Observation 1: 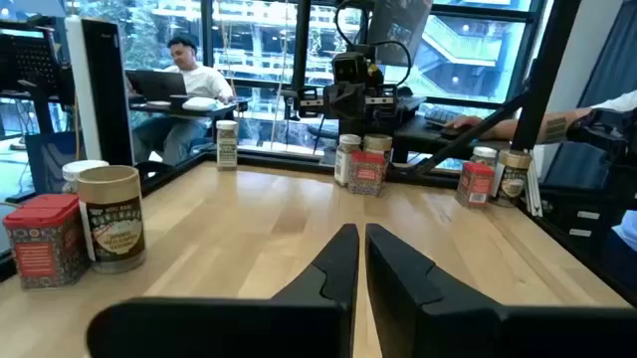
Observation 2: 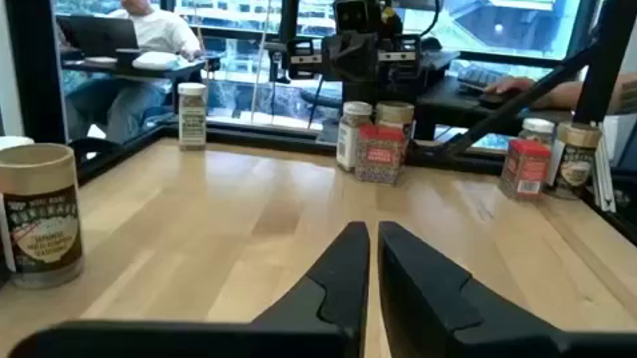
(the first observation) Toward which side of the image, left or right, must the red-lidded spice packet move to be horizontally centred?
left
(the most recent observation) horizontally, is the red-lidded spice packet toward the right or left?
right
